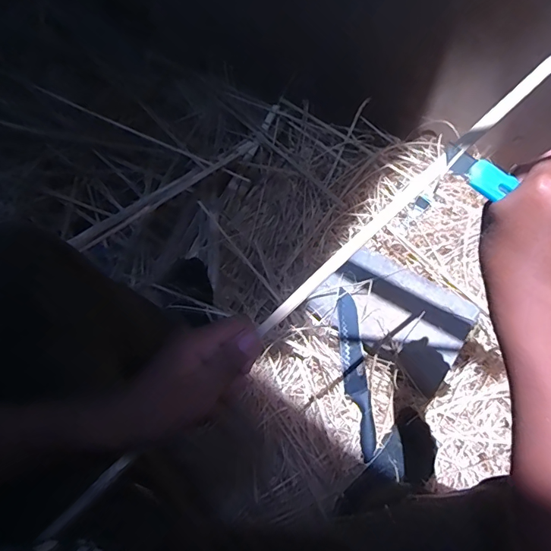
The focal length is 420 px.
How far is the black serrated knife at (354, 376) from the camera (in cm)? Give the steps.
Opposite edges: (340, 288), (369, 461)
Actual size parallel to the image plane ≈ 32.3 cm
Apparent size = sqrt((369 - 340)^2 + (461 - 288)^2) = 175 px
Distance from the camera = focal length * actual size / apparent size = 420 * 32.3 / 175 = 77.5 cm
